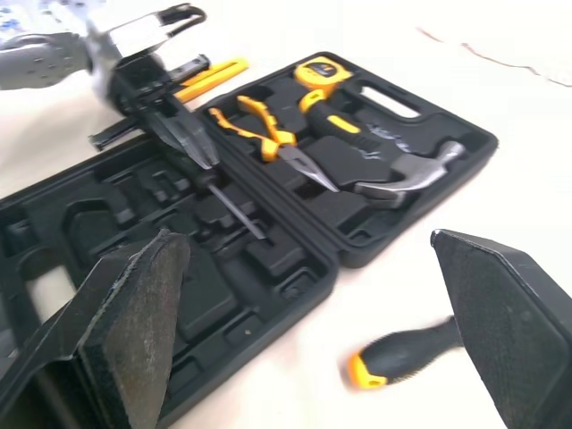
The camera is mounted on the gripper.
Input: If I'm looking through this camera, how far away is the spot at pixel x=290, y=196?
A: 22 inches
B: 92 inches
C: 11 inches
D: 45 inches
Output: C: 11 inches
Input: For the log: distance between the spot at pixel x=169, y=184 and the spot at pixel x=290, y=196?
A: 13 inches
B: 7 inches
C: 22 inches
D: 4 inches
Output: D: 4 inches
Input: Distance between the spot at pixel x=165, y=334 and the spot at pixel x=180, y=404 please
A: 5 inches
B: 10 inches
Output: A: 5 inches
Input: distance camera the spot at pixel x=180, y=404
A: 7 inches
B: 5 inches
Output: A: 7 inches
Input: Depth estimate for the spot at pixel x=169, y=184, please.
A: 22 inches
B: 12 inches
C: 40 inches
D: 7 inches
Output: B: 12 inches
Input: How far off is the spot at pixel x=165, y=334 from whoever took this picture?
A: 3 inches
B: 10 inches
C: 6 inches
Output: A: 3 inches
